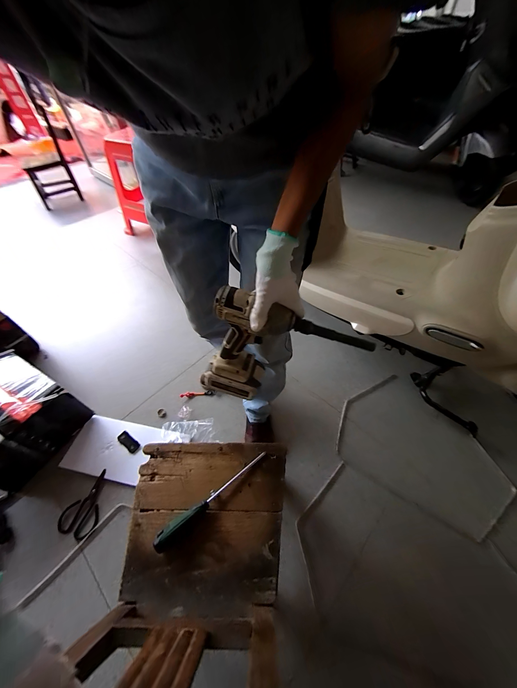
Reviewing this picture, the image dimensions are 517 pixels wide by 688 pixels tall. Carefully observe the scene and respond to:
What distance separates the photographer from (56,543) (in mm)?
711

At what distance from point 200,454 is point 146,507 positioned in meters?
0.14

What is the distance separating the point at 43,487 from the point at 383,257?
1302mm

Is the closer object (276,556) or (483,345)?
(276,556)

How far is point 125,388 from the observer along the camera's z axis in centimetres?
206.7

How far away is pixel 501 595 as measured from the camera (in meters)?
0.60

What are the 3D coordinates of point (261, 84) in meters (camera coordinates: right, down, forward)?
(0.002, -0.184, 0.182)

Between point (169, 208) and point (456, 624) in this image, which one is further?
point (456, 624)

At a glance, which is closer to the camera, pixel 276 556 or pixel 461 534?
pixel 276 556

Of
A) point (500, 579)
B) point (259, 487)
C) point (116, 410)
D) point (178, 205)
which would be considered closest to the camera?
point (178, 205)

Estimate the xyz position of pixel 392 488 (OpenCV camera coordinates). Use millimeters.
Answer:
(396, 426, 762)

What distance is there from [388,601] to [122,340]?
227.1 centimetres

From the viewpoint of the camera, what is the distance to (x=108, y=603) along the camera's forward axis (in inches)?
25.37

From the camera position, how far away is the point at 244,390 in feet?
1.73

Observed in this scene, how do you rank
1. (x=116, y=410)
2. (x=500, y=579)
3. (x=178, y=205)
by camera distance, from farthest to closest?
(x=116, y=410)
(x=500, y=579)
(x=178, y=205)

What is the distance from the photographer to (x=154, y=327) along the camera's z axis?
2.44m

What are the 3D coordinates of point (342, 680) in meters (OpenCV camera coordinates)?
(0.193, 0.773, 0.592)

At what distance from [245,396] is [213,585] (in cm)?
32.5

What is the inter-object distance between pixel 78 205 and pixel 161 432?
84.74 inches

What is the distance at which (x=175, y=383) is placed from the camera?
39.77 inches

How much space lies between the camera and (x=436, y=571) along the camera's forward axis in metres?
0.64

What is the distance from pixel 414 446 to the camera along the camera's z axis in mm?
842

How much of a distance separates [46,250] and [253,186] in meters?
2.29
